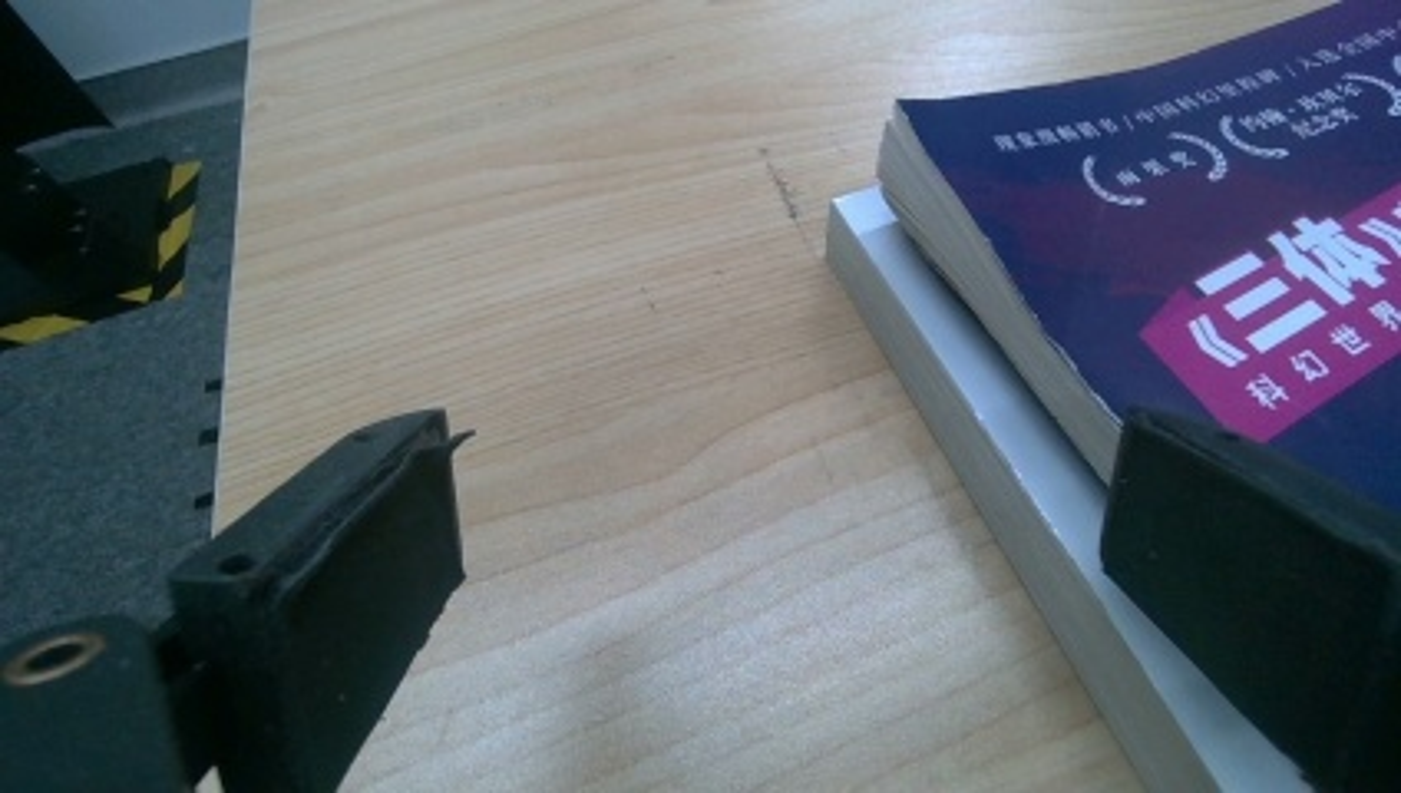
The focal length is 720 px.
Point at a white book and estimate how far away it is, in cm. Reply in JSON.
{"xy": [1194, 748], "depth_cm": 9.8}
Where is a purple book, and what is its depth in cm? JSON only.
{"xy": [1174, 189], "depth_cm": 13.4}
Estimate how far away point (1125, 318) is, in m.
0.117
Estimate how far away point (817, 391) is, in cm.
15.8
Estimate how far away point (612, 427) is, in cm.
15.8
